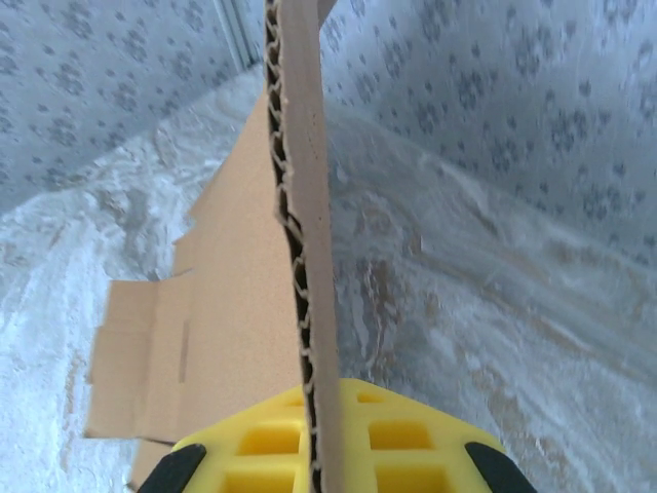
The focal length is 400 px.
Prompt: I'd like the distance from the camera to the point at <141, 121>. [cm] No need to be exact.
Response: It's about 73 cm away.

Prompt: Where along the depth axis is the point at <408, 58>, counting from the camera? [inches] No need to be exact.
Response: Roughly 20 in from the viewpoint.

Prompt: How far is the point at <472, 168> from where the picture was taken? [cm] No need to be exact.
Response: It's roughly 53 cm from the lens.

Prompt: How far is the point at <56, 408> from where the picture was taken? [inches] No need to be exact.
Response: 16 in from the camera.

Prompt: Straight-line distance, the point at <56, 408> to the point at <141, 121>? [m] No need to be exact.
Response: About 0.51 m apart.

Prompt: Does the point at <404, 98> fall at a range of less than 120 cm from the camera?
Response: yes

